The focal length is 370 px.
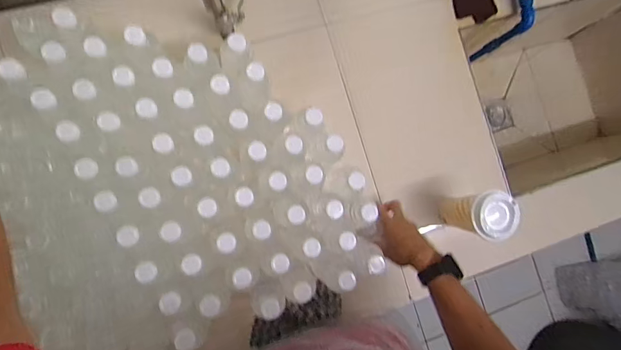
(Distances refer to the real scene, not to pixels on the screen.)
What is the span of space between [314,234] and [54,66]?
474 mm

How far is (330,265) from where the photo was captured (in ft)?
1.999

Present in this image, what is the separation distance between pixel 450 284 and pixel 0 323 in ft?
1.765

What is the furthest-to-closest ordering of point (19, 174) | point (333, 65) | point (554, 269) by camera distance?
point (554, 269), point (333, 65), point (19, 174)

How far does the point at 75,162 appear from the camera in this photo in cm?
52.8

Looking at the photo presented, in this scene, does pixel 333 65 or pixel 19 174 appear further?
pixel 333 65

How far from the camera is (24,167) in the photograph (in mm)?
520

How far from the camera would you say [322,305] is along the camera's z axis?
2.367ft

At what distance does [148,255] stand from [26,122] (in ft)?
0.837

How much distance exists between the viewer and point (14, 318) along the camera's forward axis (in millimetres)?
333

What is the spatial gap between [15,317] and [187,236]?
25.0cm

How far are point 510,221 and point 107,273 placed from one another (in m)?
0.662

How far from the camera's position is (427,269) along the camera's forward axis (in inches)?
23.21

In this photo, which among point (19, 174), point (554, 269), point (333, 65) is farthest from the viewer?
point (554, 269)

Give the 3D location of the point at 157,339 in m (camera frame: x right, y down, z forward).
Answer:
(-0.222, 0.238, 0.538)

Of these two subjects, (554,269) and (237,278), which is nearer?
(237,278)

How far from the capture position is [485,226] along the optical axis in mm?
646

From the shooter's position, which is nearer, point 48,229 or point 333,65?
point 48,229

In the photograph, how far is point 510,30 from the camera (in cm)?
86.1

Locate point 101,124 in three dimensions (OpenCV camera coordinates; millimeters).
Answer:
(-299, -72, 530)

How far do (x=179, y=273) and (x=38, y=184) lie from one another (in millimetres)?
232

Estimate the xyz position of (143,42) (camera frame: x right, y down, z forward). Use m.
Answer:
(-0.248, -0.195, 0.549)

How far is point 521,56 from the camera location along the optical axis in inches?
48.21
